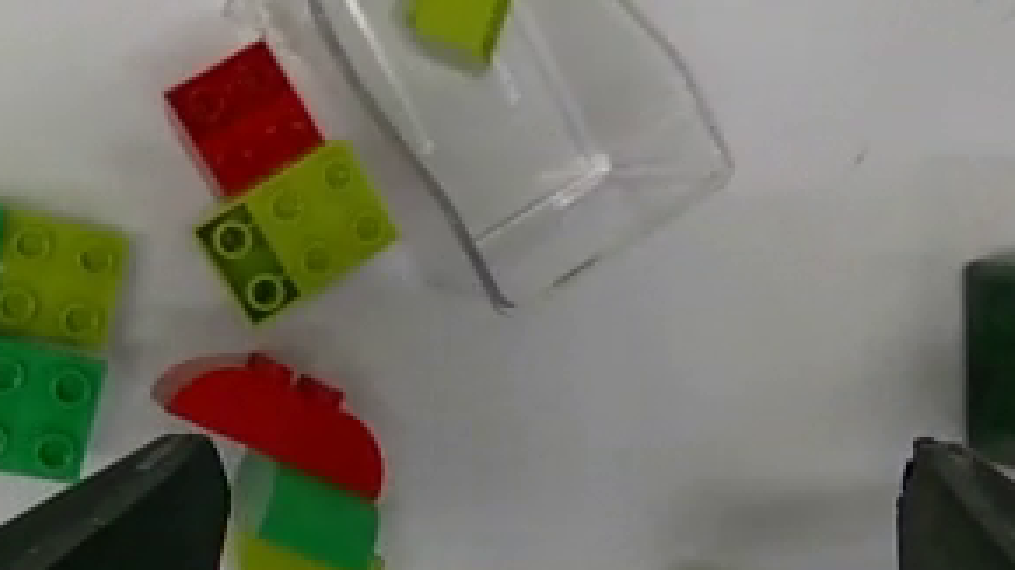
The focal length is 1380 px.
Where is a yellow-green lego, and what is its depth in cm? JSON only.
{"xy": [61, 271], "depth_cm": 35.2}
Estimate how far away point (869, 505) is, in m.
0.49
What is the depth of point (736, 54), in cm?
45.4
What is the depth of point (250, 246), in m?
0.35
